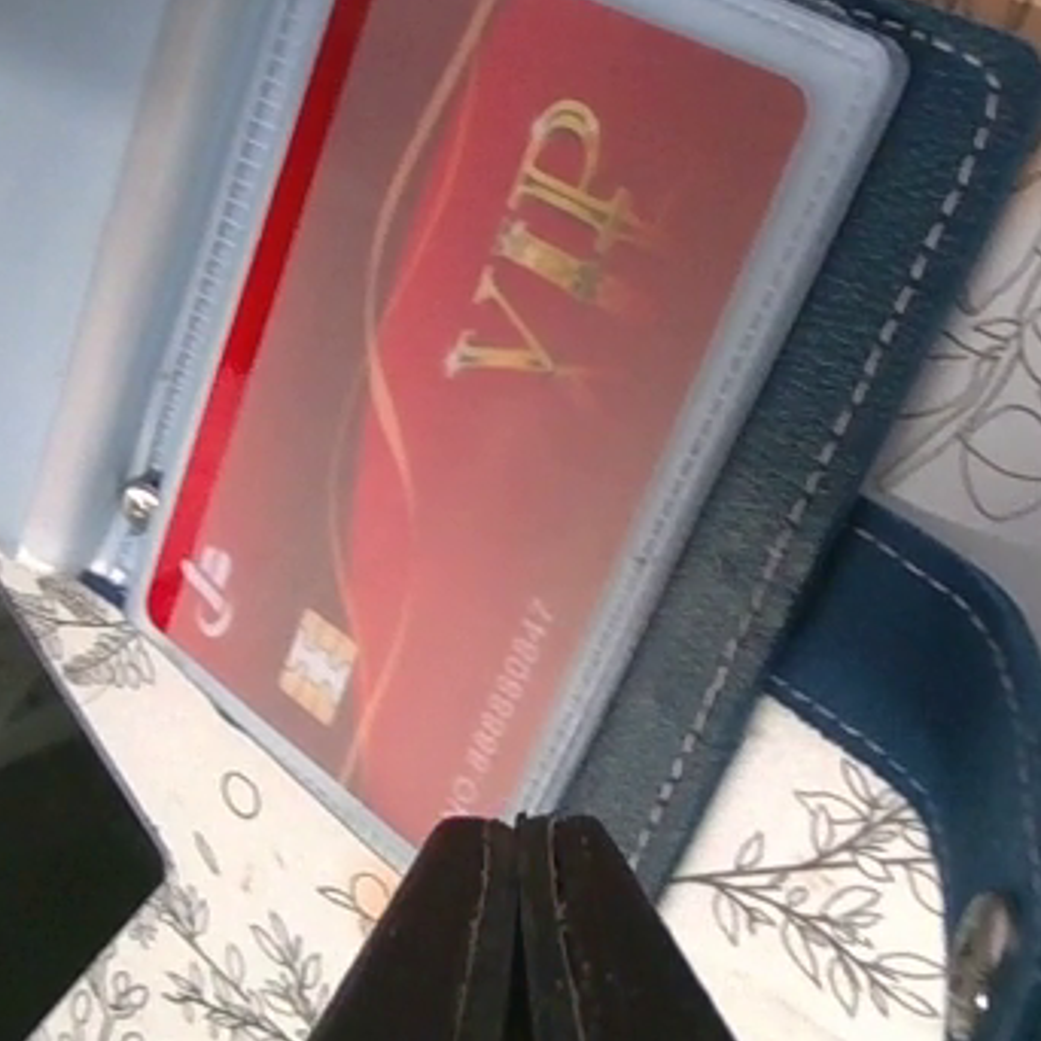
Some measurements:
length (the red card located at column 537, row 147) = 0.085 meters.
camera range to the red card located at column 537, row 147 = 0.123 meters.
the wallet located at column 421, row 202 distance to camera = 0.131 meters.
